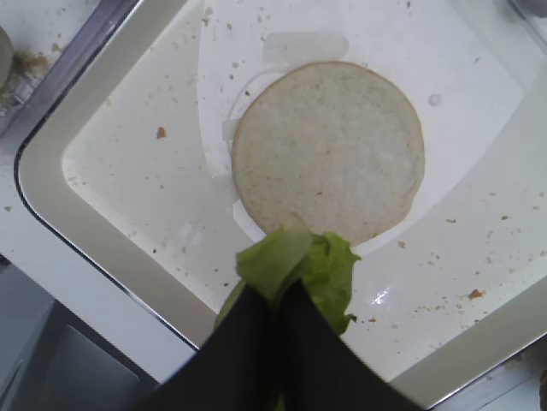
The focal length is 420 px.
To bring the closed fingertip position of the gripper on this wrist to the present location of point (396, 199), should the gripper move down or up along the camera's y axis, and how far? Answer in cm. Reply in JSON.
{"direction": "up", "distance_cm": 3.0}

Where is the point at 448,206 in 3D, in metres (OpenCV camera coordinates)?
(0.092, 0.008, 0.224)

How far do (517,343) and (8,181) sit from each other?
0.292m

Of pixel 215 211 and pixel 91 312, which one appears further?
pixel 91 312

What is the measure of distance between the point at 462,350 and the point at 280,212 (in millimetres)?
135

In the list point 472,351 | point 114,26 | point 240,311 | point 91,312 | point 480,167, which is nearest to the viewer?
point 240,311

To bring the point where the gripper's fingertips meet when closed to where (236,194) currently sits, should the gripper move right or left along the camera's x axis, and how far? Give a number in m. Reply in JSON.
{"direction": "left", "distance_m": 0.022}

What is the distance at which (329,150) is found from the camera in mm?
206

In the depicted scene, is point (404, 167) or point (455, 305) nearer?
point (404, 167)

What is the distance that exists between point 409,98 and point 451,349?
14.9cm

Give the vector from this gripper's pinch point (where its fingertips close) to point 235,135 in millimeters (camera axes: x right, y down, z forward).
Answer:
(-20, -62, 90)

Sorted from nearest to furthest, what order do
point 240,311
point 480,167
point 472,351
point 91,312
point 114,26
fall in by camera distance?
point 240,311
point 114,26
point 480,167
point 472,351
point 91,312

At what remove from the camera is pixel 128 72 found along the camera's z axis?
21.4 centimetres

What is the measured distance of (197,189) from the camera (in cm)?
23.1

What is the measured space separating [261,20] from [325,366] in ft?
0.561

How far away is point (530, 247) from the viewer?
22.8 cm

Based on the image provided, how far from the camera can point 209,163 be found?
0.226 meters

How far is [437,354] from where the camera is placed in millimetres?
252

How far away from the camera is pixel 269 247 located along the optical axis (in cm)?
10.9

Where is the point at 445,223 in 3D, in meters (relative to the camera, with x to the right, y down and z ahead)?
(0.092, 0.017, 0.227)

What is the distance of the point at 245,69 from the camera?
0.209 metres

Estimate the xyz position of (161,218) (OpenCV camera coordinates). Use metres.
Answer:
(-0.065, 0.015, 0.239)

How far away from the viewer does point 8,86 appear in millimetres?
216

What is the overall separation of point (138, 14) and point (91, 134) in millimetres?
71

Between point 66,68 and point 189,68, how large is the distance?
0.056 m

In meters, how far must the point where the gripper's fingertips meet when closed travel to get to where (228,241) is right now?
0.124

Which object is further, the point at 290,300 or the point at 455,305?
the point at 455,305
